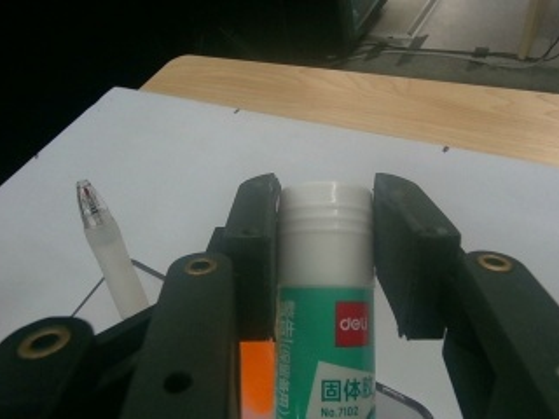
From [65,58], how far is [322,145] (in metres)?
0.763

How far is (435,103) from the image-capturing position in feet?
1.098

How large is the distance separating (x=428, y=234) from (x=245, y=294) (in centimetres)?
3.8

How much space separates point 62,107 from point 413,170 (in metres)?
0.795

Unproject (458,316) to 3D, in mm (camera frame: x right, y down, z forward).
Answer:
(34, 20, 70)

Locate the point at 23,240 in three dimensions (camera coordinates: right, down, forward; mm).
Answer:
(-227, 27, 347)

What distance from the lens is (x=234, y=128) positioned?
36.0cm

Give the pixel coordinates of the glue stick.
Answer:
[325,295]

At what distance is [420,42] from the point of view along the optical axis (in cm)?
152.6

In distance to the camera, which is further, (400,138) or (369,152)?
(400,138)

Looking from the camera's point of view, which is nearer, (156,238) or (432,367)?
(432,367)

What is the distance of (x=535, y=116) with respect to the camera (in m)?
0.294

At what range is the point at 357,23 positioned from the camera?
5.119 ft

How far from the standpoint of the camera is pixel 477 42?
56.50 inches

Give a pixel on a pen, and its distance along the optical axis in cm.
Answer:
[109,254], 14.3 cm

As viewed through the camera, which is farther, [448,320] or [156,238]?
[156,238]

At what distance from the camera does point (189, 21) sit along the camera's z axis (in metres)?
1.304

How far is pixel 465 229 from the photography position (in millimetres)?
230

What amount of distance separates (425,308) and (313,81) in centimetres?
36.7
